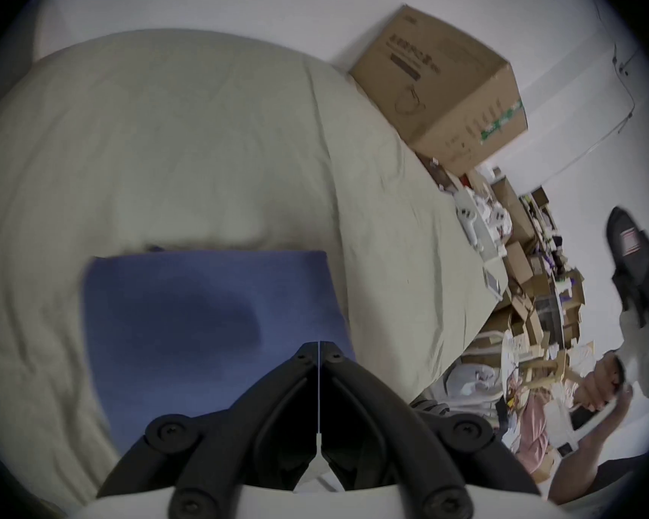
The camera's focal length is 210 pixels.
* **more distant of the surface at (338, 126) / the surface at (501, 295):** surface at (501, 295)
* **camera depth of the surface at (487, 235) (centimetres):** 59.5
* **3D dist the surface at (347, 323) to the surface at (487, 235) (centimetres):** 66.3
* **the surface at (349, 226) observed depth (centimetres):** 29.5
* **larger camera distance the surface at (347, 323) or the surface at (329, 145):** surface at (329, 145)
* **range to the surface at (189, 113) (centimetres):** 22.6
